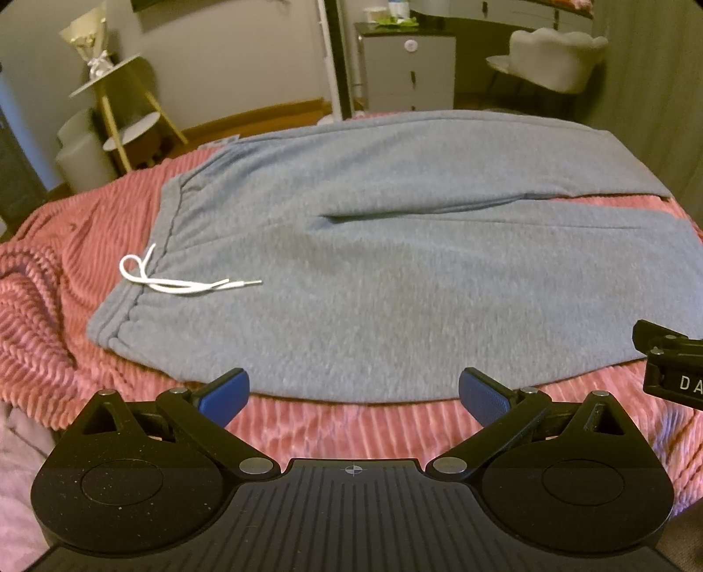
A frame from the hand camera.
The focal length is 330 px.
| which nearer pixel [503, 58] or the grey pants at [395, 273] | grey pants at [395, 273] |
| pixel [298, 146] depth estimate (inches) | 17.7 |
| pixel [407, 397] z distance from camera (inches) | 11.0 |
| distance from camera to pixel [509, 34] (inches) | 40.0 |
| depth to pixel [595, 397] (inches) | 3.1 |
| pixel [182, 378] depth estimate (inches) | 11.1 |
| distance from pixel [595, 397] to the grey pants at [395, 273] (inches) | 10.5 |
